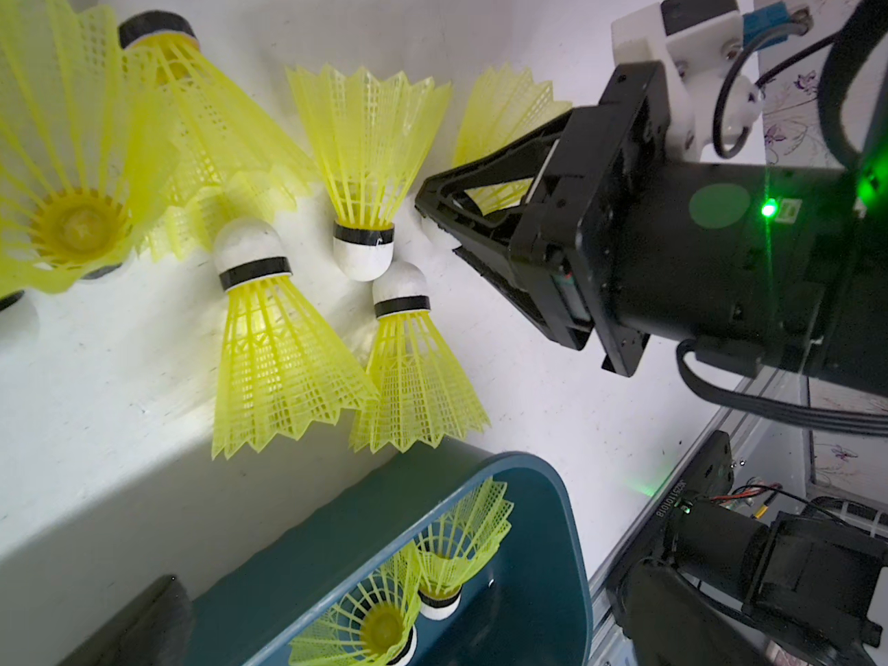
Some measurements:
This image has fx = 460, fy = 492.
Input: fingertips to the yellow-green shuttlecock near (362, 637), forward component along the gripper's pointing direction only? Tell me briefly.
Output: Estimated 67 mm.
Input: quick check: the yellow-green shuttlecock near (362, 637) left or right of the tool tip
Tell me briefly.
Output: Confirmed: left.
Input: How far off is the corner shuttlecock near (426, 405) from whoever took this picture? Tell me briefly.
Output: 193 mm or so.
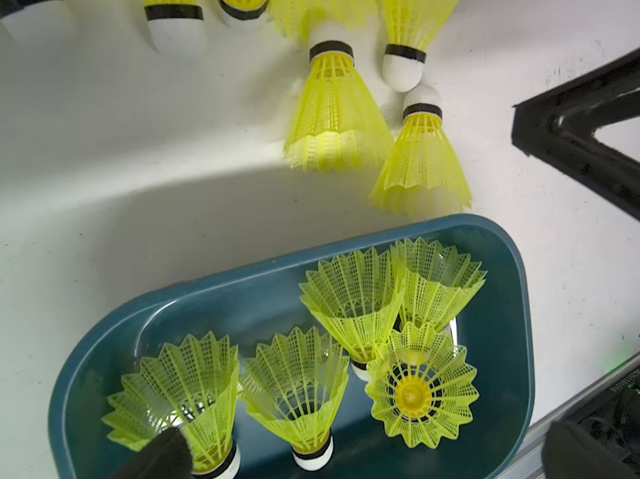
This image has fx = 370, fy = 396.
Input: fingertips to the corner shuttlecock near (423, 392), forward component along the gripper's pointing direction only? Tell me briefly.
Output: Estimated 100 mm.
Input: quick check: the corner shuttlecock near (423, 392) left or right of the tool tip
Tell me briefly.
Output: Confirmed: right.
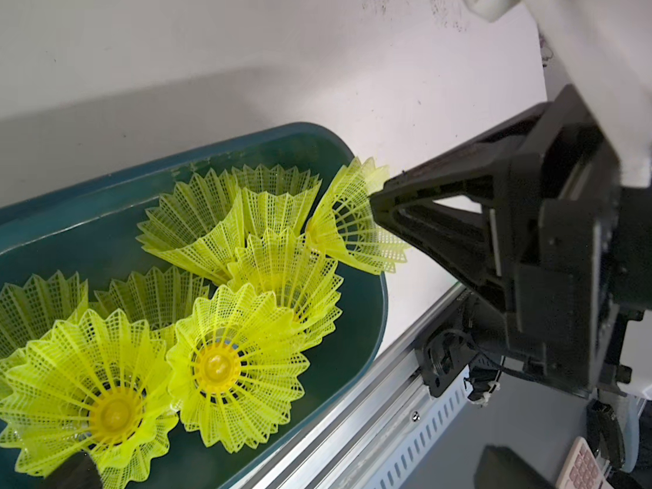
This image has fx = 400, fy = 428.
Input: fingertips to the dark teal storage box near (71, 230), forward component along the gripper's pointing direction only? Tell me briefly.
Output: Estimated 136 mm.
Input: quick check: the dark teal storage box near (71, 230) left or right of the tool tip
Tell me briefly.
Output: Confirmed: left.
